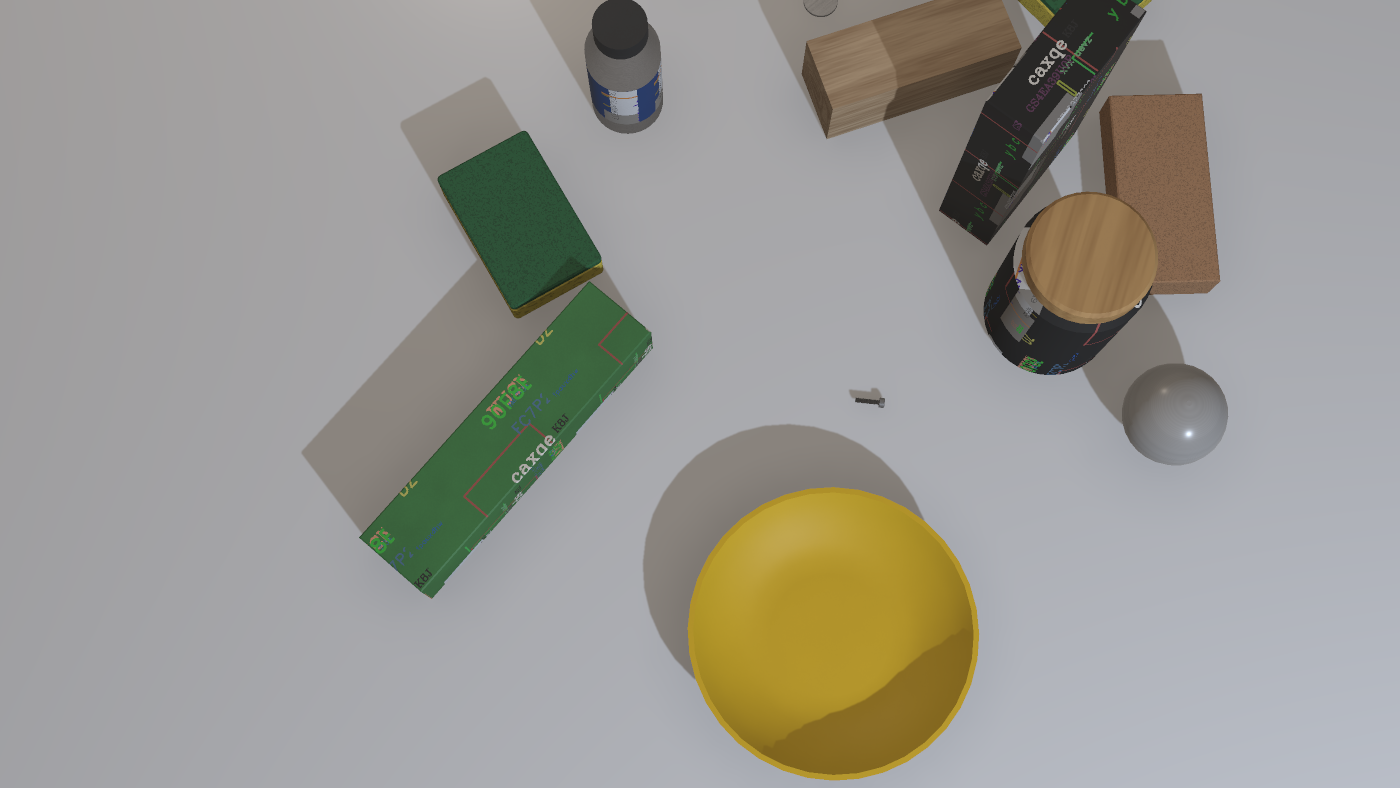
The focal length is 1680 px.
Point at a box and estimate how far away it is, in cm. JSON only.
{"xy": [508, 440], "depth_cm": 92.0}
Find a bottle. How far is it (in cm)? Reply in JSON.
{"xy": [624, 67], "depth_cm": 91.7}
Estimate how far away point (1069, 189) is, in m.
0.99
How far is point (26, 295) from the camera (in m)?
0.98
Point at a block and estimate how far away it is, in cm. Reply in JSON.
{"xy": [907, 61], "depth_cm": 95.9}
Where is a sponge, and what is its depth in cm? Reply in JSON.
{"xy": [521, 224], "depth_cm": 95.9}
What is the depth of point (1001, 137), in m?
0.85
